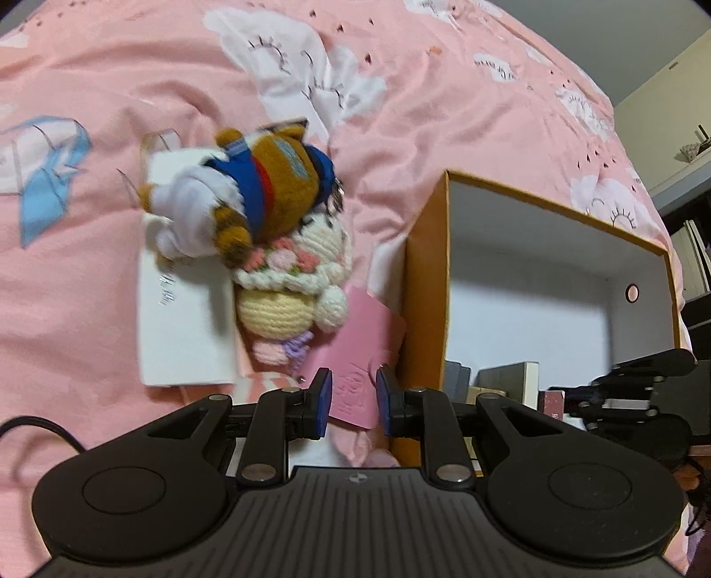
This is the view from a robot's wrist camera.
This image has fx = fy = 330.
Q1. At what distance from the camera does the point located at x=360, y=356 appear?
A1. 259 mm.

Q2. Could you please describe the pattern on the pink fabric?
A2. The pink fabric has white cartoon-like shapes with dark lines that look like closed eyelashes, along with small scattered marks.

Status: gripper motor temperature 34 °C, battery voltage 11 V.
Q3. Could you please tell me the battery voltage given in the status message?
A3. 11 V

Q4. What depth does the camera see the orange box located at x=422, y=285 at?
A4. 256 mm.

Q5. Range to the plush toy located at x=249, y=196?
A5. 163 mm.

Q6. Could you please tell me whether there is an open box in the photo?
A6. Yes, there is an open box with a pale interior on the right side.

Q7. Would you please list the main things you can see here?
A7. Pink patterned fabric, soft toys, white box, pink item, open box with small blocks inside, black gripper, another black device, black cable

